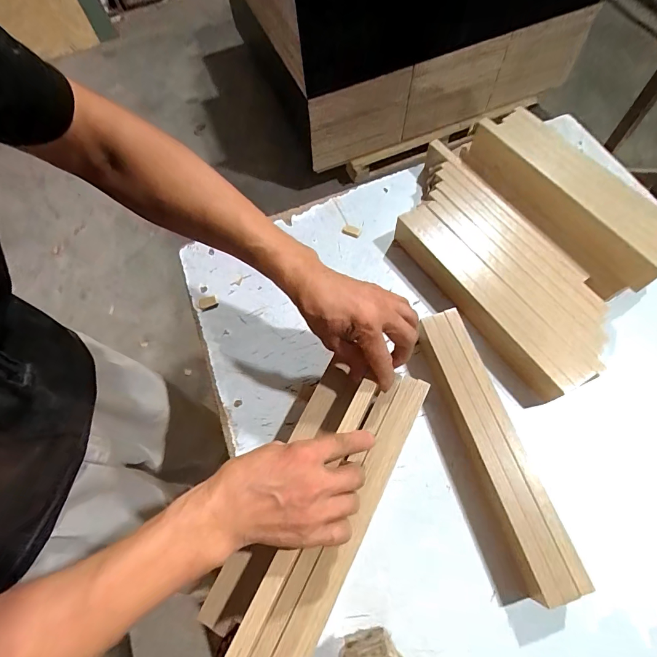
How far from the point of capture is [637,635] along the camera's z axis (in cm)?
36.1

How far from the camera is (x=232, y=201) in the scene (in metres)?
0.378

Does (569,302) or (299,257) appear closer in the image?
(299,257)

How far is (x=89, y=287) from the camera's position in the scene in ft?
5.462

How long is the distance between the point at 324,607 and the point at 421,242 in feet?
1.406

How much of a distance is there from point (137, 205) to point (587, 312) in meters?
0.526

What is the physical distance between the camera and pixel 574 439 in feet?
1.405

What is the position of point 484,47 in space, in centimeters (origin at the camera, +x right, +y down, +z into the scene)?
(52.6, -94.9, 126.0)

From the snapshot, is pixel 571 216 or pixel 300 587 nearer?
pixel 300 587

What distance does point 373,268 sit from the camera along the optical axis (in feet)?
1.823

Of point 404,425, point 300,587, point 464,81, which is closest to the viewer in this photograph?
point 300,587

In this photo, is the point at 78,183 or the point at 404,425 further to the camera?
the point at 78,183

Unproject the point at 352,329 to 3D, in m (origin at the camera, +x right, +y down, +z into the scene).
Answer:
(0.023, 0.001, 0.358)

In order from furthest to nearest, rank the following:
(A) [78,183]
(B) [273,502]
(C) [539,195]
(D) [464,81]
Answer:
(A) [78,183] → (D) [464,81] → (C) [539,195] → (B) [273,502]

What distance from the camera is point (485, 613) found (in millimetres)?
370

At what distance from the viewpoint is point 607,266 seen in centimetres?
45.0

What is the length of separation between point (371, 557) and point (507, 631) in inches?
5.58

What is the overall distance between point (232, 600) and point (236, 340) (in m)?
0.295

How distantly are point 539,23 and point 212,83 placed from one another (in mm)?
1692

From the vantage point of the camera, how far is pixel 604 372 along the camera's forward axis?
43.7 cm

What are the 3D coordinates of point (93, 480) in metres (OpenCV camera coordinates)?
(-0.324, 0.209, 0.515)

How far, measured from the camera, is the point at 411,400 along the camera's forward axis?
0.412 m

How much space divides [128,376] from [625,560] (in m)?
0.690
